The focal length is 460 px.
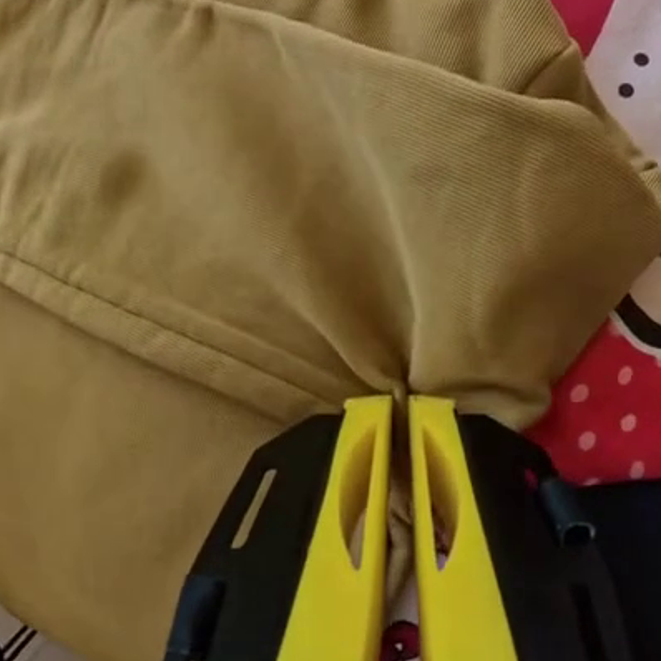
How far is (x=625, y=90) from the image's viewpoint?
171mm

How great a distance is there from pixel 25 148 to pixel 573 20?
253mm

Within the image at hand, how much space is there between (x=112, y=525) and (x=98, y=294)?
0.319ft

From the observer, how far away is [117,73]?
185mm

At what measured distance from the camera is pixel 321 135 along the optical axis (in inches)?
6.69

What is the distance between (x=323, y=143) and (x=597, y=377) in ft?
0.473

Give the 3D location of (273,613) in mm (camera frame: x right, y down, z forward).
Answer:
(-10, 44, 64)

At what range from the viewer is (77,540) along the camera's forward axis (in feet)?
0.600

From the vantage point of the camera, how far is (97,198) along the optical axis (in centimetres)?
18.2

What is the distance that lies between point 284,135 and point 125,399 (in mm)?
120

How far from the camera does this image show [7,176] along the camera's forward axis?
0.189m

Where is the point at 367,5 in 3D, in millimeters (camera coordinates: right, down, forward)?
(11, -134, 170)

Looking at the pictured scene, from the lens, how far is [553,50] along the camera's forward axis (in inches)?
5.70

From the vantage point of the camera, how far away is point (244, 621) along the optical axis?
6.3 centimetres

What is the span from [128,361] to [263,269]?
0.066 metres

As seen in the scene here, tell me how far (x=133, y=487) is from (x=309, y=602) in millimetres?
140

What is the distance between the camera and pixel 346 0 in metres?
0.171

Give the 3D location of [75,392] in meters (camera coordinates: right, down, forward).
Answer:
(-0.109, 0.022, 0.182)
